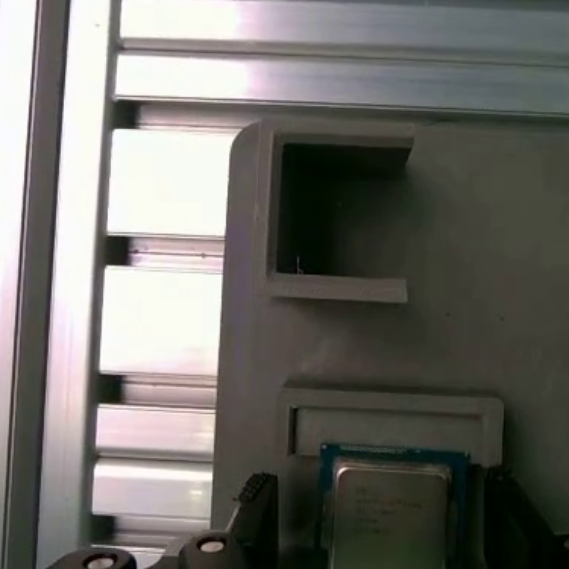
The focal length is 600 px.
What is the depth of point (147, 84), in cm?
17.5
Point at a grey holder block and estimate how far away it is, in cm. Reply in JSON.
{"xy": [308, 158], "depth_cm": 14.5}
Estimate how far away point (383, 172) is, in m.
0.16
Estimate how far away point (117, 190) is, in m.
0.17
